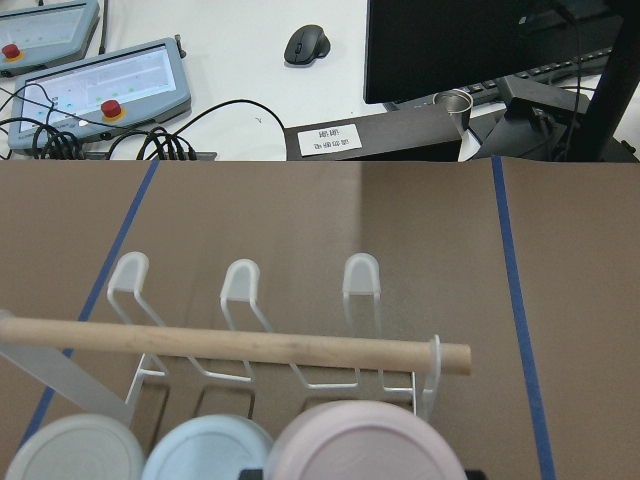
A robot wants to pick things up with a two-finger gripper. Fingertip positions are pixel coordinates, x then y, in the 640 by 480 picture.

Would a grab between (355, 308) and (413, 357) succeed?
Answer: No

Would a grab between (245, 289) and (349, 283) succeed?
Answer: No

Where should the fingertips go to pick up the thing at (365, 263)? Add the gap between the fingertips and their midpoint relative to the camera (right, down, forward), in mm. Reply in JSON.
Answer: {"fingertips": [[327, 304], [396, 303]], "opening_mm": 41, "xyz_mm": [24, 39, 275]}

